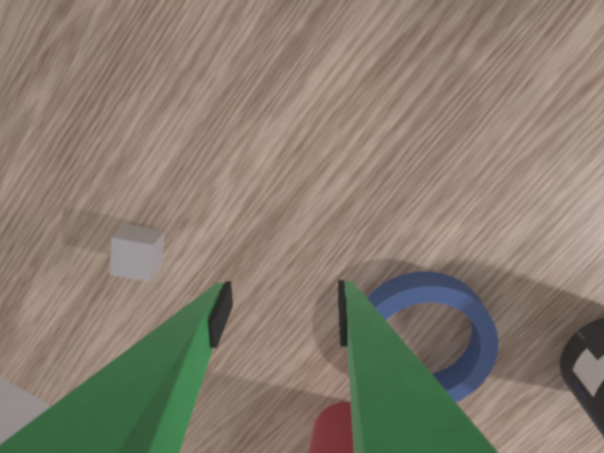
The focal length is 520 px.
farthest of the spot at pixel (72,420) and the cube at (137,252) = the cube at (137,252)
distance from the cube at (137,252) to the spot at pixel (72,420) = 26 cm
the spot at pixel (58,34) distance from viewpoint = 32 cm
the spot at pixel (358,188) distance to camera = 35 cm
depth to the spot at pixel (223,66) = 32 cm
